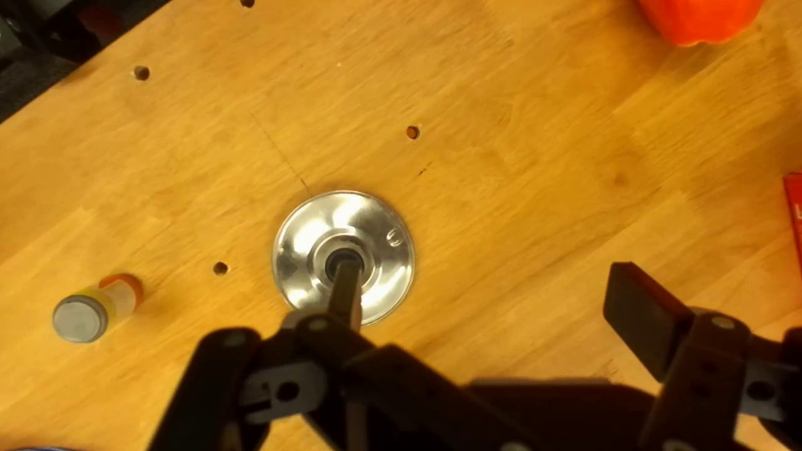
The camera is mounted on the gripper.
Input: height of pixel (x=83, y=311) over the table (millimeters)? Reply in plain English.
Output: Its height is 56 millimetres.
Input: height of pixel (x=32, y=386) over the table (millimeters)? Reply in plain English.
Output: Its height is 0 millimetres.
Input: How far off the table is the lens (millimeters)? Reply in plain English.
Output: It's 314 millimetres up.
